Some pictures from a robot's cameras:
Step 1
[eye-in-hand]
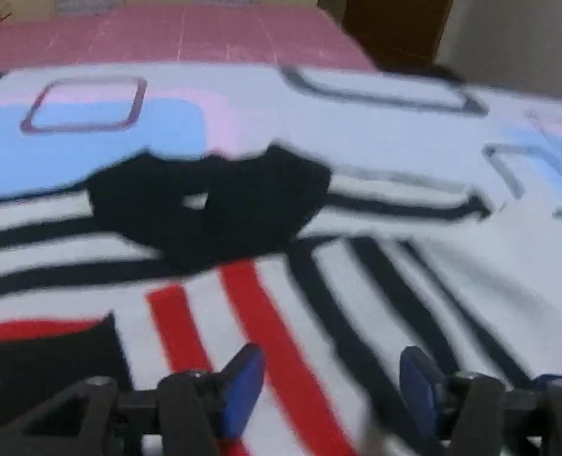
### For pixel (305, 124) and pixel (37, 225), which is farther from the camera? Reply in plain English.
The more distant is pixel (305, 124).

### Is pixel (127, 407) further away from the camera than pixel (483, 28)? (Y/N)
N

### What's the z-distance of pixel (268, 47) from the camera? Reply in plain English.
About 1365 mm.

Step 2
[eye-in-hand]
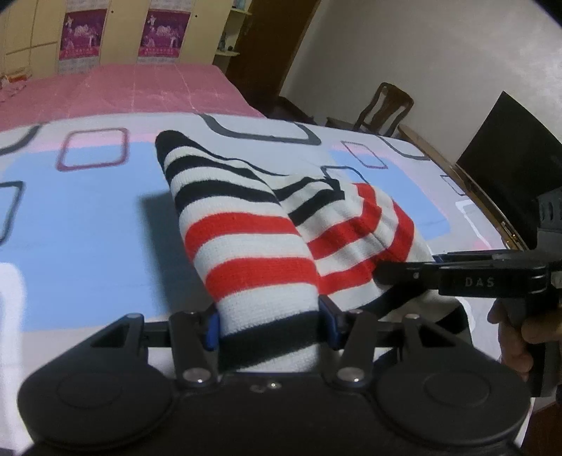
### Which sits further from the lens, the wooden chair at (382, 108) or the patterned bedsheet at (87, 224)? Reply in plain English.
It would be the wooden chair.

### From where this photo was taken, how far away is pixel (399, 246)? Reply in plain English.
Estimated at 210 mm.

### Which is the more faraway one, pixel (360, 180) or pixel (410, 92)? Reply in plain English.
Farther: pixel (410, 92)

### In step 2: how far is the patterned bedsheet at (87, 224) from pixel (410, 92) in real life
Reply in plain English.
2567 mm or so.

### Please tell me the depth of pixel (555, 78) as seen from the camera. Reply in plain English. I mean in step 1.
2273 mm from the camera.

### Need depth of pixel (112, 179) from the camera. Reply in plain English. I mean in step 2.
Roughly 273 mm from the viewpoint.

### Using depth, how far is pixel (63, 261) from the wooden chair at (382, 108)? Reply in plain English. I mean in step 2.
I'd say 2649 mm.

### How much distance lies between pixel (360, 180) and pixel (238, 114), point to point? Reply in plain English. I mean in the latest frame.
It comes to 884 mm.

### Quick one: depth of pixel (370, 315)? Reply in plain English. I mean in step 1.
222 mm or so.

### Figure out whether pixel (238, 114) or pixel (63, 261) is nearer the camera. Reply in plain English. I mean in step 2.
Pixel (63, 261) is closer.

